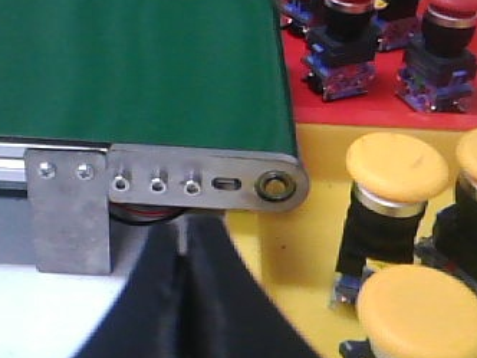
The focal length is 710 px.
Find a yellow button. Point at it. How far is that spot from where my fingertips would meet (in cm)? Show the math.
Where the fingertips would meet: pixel (197, 277), depth ≈ 11.7 cm
Yellow button: pixel (392, 164), depth ≈ 26.7 cm
Ahead = object depth − fingertip depth = 26.7 − 11.7 = 15.0 cm
Right of the fingertips ≈ 7.8 cm
Down from the fingertips ≈ -0.1 cm
Total distance = √(ahead² + right² + down²) = √(15.0² + 7.8² + (-0.1)²) = 16.9 cm
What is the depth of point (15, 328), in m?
0.294
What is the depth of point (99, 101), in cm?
31.0
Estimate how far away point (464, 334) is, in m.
0.201
